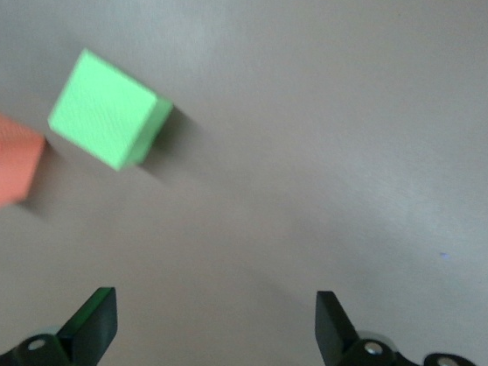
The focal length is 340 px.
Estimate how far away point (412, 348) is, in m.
0.333
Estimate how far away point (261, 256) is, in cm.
32.1
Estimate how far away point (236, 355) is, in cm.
34.2
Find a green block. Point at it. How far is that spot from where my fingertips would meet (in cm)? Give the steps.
Where the fingertips would meet: pixel (216, 308), depth ≈ 16.4 cm
Green block: pixel (104, 112), depth ≈ 24.4 cm
Ahead = object depth - fingertip depth = 24.4 - 16.4 = 8.0 cm
Right of the fingertips ≈ -8.6 cm
Down from the fingertips ≈ -11.1 cm
Total distance = √(ahead² + right² + down²) = √(8.0² + (-8.6)² + (-11.1)²) = 16.2 cm
